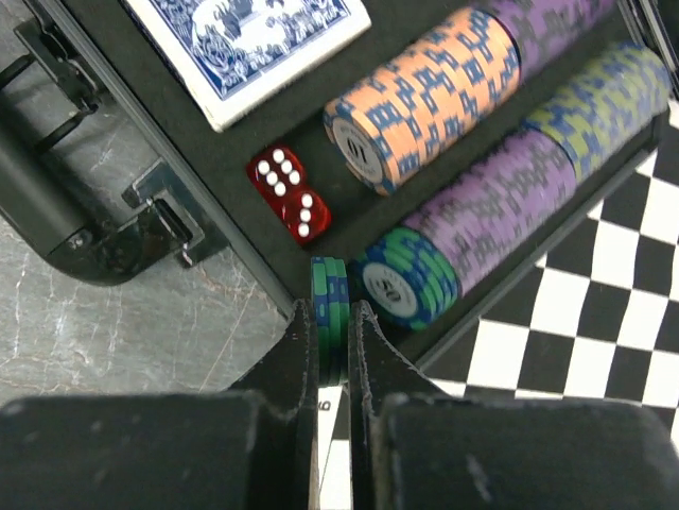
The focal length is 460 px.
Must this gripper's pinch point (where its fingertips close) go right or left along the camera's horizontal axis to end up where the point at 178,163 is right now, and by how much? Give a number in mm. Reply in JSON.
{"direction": "left", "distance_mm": 51}

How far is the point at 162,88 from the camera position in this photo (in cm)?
14.5

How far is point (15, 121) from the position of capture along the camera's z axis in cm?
17.0

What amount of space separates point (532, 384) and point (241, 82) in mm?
235

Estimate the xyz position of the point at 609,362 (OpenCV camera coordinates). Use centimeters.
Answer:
(17.5, 7.0, 29.5)

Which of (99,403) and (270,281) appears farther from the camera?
(270,281)

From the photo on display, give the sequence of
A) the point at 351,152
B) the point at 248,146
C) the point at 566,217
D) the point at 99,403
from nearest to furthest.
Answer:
the point at 99,403 → the point at 248,146 → the point at 351,152 → the point at 566,217

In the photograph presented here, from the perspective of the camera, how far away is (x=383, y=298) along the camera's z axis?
18.7 cm

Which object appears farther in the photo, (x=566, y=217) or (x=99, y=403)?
(x=566, y=217)

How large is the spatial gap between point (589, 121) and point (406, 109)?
85 mm

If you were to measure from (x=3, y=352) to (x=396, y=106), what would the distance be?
0.18m

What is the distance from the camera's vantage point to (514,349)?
26.7cm

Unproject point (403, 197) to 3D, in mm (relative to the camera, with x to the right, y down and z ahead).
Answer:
(25, -22, 177)

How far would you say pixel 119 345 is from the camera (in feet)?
0.64

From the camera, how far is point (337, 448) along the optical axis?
0.314 feet

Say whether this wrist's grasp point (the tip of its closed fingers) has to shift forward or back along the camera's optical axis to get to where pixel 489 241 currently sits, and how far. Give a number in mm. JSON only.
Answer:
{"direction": "forward", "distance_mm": 24}

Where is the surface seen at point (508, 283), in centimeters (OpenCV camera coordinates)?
(7.3, 1.2, 19.7)

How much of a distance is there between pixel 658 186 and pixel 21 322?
362 mm

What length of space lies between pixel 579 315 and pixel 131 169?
263 mm

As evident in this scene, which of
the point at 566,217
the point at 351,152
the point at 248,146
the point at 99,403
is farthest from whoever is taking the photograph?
the point at 566,217

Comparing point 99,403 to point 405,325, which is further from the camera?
point 405,325

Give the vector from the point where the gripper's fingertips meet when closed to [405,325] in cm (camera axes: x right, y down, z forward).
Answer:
(2.8, 1.2, 3.9)

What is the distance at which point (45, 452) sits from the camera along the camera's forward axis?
0.101 ft

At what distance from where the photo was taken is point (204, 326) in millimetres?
208

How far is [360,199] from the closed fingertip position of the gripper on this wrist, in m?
0.06

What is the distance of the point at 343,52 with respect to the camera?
0.535 ft

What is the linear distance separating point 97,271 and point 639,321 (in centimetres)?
31.9
